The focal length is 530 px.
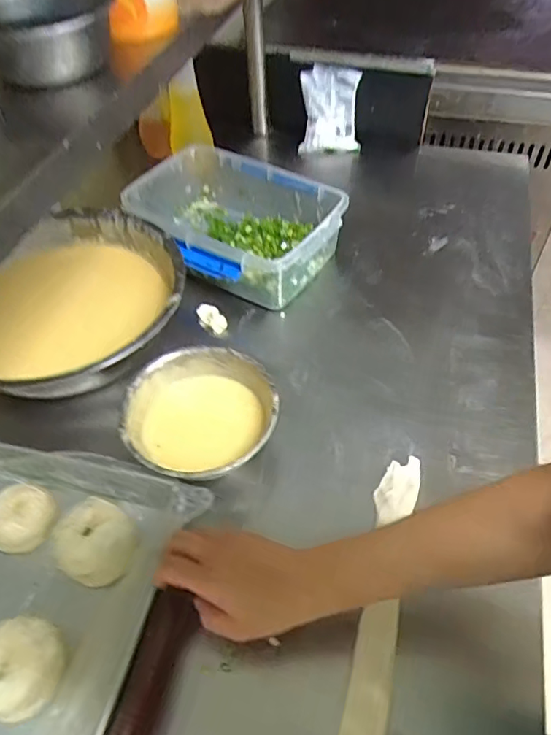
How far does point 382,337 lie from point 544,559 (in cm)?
38.2

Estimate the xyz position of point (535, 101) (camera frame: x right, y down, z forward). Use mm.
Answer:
(481, -492, 988)

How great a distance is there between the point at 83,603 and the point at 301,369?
355 millimetres

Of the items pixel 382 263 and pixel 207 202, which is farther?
pixel 207 202

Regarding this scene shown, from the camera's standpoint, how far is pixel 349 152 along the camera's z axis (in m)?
1.043

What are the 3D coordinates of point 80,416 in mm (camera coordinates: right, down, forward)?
(-250, 63, 682)

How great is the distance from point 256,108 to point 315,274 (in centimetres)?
48.0

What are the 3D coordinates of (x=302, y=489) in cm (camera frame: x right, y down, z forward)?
(3.0, 13.5, 59.1)

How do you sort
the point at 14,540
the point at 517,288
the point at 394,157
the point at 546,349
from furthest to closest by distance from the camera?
the point at 546,349, the point at 394,157, the point at 517,288, the point at 14,540

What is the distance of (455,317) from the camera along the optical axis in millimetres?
731

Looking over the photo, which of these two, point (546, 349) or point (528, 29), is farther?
point (546, 349)

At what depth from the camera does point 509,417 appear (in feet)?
2.064

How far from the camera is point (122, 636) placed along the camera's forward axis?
0.474 metres

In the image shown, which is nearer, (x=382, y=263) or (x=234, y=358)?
(x=234, y=358)

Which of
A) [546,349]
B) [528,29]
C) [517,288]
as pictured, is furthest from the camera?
[546,349]

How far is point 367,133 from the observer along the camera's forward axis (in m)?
1.021

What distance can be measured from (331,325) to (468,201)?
0.568m

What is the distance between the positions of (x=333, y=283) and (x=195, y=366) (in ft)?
0.884

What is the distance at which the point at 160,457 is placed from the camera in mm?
579

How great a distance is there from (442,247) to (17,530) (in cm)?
69.8

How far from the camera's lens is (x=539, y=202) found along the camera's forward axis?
1.106 meters

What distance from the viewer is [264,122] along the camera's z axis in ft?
3.589

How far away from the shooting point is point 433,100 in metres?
1.018
